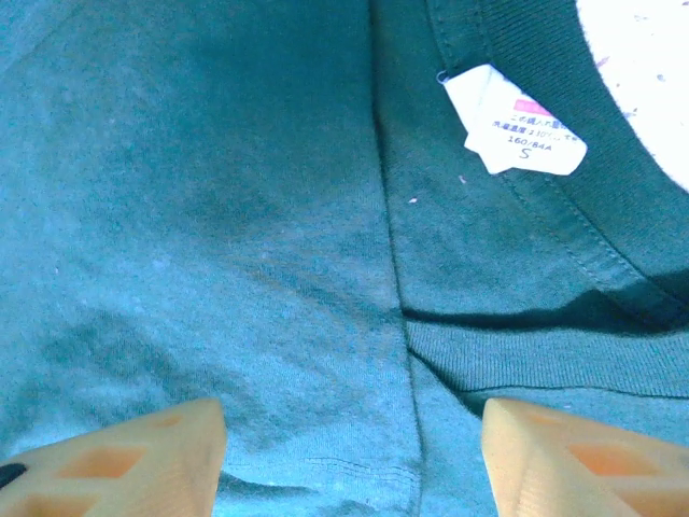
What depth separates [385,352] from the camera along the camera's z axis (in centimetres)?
13.6

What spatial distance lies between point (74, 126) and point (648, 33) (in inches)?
6.06

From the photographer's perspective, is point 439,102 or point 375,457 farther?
point 375,457

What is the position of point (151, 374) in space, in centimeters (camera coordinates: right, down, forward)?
(-7.5, 4.3, 16.2)

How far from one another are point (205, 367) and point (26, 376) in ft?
0.292

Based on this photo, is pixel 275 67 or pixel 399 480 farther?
pixel 399 480

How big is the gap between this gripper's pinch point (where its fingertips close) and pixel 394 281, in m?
0.047

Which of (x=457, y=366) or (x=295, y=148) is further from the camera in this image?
(x=457, y=366)

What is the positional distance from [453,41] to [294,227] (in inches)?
2.50

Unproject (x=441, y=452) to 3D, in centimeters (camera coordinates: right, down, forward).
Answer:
(3.5, 7.0, 15.5)

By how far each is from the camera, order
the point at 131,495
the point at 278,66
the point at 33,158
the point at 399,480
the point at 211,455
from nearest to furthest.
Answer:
the point at 131,495, the point at 211,455, the point at 278,66, the point at 33,158, the point at 399,480

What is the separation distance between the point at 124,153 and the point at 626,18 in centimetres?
13.4

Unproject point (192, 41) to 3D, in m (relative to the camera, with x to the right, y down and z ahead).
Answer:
(-0.040, -0.057, 0.108)

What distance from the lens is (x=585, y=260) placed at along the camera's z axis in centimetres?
11.3

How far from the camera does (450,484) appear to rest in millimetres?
161

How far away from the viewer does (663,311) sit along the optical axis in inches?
4.45

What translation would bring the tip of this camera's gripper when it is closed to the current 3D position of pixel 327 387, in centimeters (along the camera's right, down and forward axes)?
(-0.8, 0.8, 5.1)

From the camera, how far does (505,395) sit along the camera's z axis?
0.450ft

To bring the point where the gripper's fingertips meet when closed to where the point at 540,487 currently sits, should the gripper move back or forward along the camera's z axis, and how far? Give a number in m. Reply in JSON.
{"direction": "back", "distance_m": 0.026}

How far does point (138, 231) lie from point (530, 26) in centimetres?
12.3

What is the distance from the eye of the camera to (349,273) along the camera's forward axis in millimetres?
129

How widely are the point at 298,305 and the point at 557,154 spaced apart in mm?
84

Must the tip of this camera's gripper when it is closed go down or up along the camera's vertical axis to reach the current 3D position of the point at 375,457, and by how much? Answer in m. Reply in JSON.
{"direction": "down", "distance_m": 0.037}

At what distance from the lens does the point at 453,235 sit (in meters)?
0.118

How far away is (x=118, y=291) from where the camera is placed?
14.8 centimetres

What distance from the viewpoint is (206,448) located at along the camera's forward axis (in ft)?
0.274

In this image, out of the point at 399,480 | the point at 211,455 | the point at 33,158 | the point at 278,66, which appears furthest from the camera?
the point at 399,480
